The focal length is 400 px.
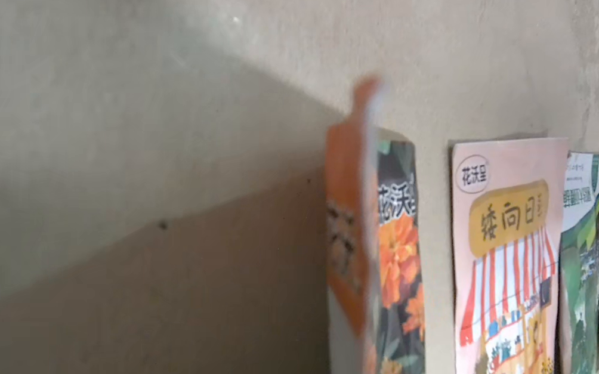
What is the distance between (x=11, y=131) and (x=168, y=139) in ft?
0.069

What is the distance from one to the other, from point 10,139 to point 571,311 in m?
0.274

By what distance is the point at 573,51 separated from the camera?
232mm

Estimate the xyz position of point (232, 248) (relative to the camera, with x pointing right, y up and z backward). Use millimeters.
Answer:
(-13, -12, -81)

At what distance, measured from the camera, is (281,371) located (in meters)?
0.088

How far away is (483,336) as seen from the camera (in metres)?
0.149

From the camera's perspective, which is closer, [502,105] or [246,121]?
[246,121]

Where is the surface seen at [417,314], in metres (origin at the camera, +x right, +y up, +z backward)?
(0.033, -0.033, -0.105)

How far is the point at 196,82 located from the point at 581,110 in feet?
0.869

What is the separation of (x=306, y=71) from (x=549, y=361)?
216 mm

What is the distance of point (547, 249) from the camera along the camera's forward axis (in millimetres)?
201

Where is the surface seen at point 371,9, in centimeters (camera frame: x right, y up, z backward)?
(2.0, 4.4, -11.0)

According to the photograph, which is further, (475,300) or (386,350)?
(475,300)

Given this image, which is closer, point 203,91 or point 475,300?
point 203,91

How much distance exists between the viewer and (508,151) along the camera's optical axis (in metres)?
0.166

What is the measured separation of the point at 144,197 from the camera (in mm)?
72

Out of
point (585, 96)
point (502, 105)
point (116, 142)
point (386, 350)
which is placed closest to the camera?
point (116, 142)

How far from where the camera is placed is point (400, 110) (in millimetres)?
117

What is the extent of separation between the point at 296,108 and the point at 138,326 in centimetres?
5.2

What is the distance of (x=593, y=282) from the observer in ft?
0.844

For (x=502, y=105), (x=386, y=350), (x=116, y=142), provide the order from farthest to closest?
(x=502, y=105) → (x=386, y=350) → (x=116, y=142)

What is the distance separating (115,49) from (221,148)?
0.072 feet

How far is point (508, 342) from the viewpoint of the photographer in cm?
16.6
